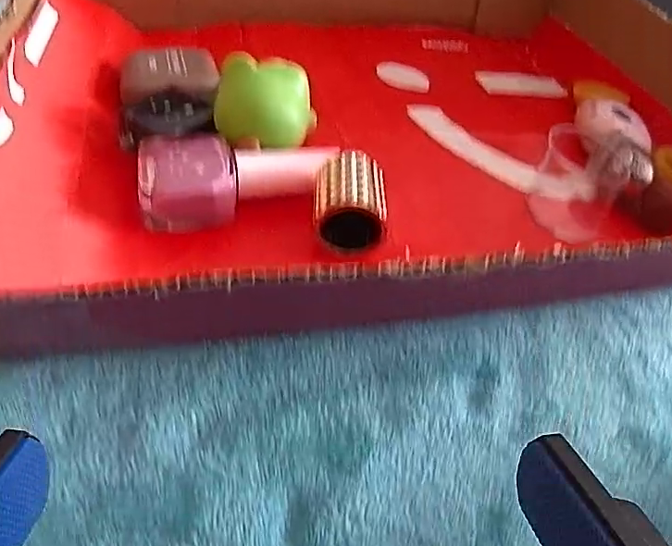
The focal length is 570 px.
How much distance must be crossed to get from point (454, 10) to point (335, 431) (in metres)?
0.329

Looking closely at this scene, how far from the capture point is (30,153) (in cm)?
18.3

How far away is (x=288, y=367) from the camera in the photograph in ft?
0.551

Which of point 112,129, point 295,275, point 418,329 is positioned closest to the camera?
point 295,275

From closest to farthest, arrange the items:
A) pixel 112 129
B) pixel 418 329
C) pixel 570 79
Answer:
pixel 418 329 → pixel 112 129 → pixel 570 79

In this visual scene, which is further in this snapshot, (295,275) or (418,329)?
(418,329)

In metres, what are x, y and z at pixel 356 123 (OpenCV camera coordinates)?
(0.011, -0.071, 0.266)

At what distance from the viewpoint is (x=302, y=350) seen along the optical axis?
173 millimetres

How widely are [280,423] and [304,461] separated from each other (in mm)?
13

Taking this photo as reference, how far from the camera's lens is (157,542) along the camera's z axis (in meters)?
0.123

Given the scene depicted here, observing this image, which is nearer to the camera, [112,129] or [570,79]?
[112,129]

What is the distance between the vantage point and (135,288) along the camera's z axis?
0.130 meters

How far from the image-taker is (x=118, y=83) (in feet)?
0.849

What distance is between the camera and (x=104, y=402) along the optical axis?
0.149 meters

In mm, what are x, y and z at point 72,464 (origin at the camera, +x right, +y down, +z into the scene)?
(-69, 51, 133)

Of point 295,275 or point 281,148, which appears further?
point 281,148

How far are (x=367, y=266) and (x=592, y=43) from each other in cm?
31.8

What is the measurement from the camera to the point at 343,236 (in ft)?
0.639

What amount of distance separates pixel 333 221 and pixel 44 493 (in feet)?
0.409

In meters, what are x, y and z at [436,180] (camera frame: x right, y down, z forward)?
(0.044, -0.039, 0.242)

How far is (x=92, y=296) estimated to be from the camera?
0.128 m

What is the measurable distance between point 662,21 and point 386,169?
21.7 cm

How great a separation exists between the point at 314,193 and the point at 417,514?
0.406 ft
